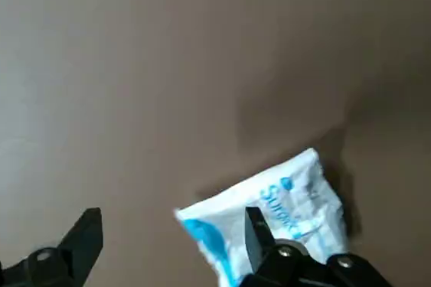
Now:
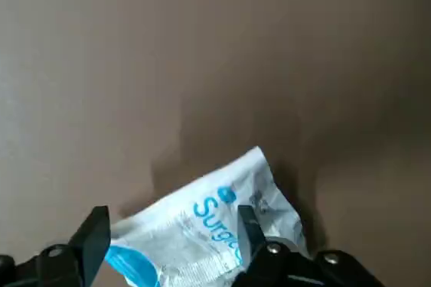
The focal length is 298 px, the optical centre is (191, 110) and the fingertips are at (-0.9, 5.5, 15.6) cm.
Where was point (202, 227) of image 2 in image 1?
[266, 207]
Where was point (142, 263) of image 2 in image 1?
[213, 234]
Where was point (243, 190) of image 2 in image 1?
[300, 180]
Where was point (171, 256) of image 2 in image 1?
[238, 230]
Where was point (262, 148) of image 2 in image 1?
[313, 146]
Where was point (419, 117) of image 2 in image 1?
out of view
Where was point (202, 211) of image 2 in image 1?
[267, 195]
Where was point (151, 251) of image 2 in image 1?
[222, 225]
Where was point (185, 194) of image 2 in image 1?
[253, 182]
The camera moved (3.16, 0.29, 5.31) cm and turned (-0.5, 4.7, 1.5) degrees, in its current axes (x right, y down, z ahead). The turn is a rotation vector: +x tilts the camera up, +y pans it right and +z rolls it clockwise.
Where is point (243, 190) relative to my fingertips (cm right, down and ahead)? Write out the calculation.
Match in image 1: (300, 180)
Lens distortion: small
Without the rotation = (300, 180) rotated by (0.5, -4.7, -1.5) degrees = (275, 173)
Parallax in x = 275 − 243 = 32 px
Pixels from centre = 275 − 191 = 84 px
Depth = (focal length × move right − pixels from centre × move ahead) / parallax = (298 × 3.16 − 84 × 5.31) / 32 = (941.68 − 446.04) / 32 = 495.64 / 32 = 15.5 cm
Right of the camera = (x − centre x) × depth / focal length = (243 − 191) × 15.5 / 298 = 2.7 cm
Down from the camera = (y − centre y) × depth / focal length = (190 − 110) × 15.5 / 298 = 4.2 cm
Offset = (right, down, depth) − fingertips = (2.7, 4.2, 15.5) − (-0.9, 5.5, 15.6) = (3.6, -1.3, -0.1) cm
Would closing now pinch that exact spot? maybe
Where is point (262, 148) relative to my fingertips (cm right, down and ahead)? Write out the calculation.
Match in image 1: (313, 146)
Lens distortion: small, but the point shifts too little to triangulate reliably
Depth ≈ 16.7 cm
Right of the camera = (x − centre x) × depth / focal length = (262 − 191) × 16.7 / 298 = 4.0 cm
Down from the camera = (y − centre y) × depth / focal length = (148 − 110) × 16.7 / 298 = 2.1 cm
Offset = (right, down, depth) − fingertips = (4.0, 2.1, 16.7) − (-0.9, 5.5, 15.6) = (4.9, -3.4, 1.1) cm
Would closing now pinch that exact spot? no
